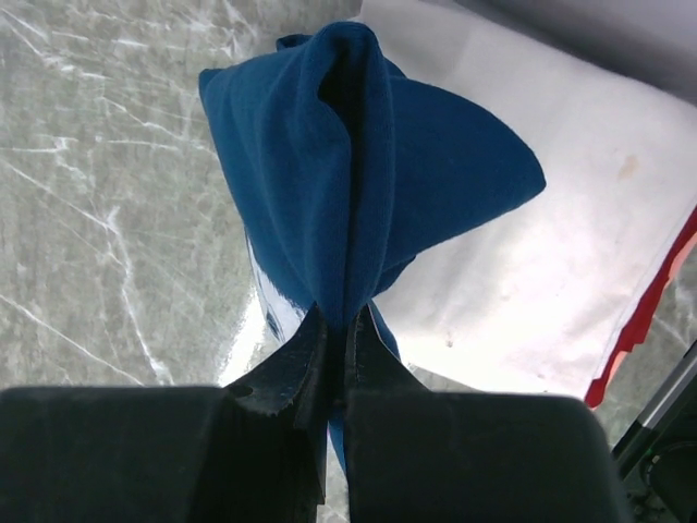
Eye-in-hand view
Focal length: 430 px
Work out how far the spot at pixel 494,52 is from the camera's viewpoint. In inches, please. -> Somewhere near 10.0 inches.
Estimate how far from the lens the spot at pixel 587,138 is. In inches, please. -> The spot at pixel 587,138 sits about 10.5 inches away.
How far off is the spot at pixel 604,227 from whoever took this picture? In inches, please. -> About 11.1 inches.
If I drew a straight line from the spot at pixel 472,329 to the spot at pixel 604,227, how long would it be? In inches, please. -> About 4.4 inches, straight-line.
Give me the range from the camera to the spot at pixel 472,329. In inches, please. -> That's 11.7 inches.
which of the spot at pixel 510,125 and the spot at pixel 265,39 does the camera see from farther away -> That would be the spot at pixel 265,39.
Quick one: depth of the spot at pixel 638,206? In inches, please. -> 11.0 inches.
